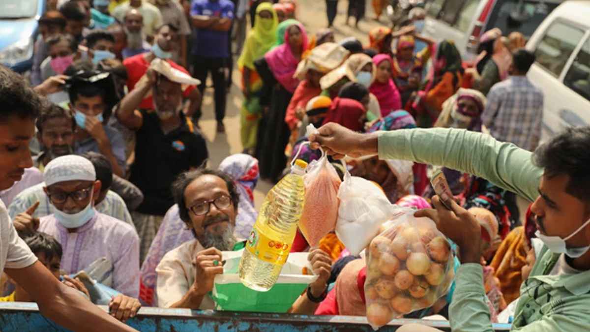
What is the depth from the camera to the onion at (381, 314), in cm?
232.6
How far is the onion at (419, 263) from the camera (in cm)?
226.8
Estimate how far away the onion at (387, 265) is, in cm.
229.1
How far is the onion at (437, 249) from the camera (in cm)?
228.1
